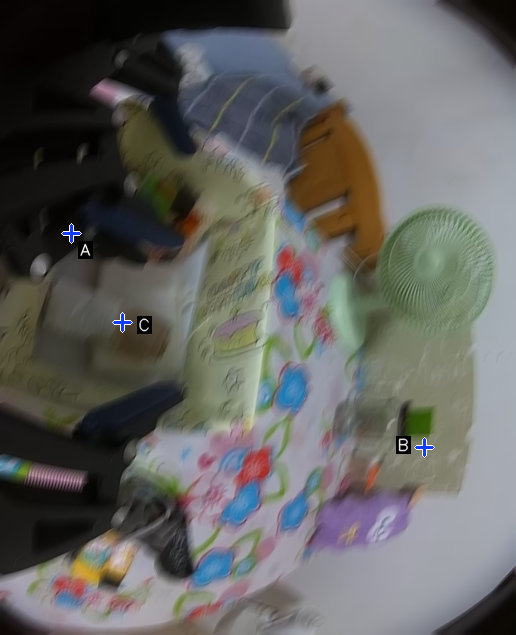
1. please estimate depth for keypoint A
68 mm.
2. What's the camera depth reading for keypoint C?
148 mm.
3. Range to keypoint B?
396 mm.
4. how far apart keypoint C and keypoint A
90 mm.
